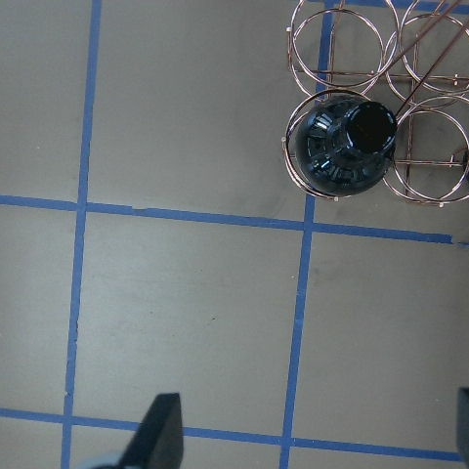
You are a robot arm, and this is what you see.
Looking down the gripper's axis, the fingertips are behind the wine bottle at [346, 136] by 7.7cm.
Lining my fingers up with the wine bottle at [346, 136] takes a sideways move of 2.0cm right.
In image space, the end effector points at the wine bottle at [346, 136] after moving up.
